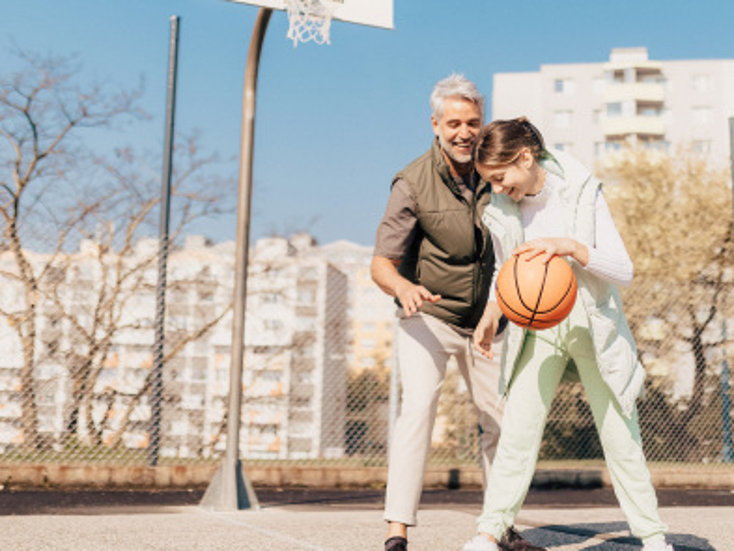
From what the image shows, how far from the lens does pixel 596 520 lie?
553 centimetres

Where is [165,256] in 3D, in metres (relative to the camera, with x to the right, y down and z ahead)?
(-1.73, -0.16, 7.90)

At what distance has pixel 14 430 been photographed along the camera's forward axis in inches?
300

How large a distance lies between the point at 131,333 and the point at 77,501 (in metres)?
1.67

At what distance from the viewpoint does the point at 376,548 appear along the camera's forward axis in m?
4.04

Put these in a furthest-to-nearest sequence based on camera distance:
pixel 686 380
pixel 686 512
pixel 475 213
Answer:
pixel 686 380 > pixel 686 512 > pixel 475 213

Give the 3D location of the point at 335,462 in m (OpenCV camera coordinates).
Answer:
(-0.30, 1.78, 8.69)

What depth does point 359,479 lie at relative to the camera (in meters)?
8.58

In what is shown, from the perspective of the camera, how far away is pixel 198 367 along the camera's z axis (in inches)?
338

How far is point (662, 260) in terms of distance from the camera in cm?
2100

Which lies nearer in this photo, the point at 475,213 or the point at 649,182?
the point at 475,213

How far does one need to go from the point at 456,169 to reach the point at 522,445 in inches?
44.4

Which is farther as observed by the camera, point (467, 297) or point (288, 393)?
point (288, 393)

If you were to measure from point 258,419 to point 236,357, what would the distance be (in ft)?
9.46

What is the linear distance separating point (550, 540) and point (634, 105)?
61.6m

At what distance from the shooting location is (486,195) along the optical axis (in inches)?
140

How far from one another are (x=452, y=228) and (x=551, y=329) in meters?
0.63

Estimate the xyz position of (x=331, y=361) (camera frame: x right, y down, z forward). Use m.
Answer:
(-0.34, 0.83, 8.81)

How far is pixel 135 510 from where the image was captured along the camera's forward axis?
6.07 meters

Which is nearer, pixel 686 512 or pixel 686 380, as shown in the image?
pixel 686 512

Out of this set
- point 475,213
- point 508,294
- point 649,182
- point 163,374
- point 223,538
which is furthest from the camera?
point 649,182

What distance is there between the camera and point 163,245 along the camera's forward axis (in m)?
7.87

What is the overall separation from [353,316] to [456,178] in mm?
5780
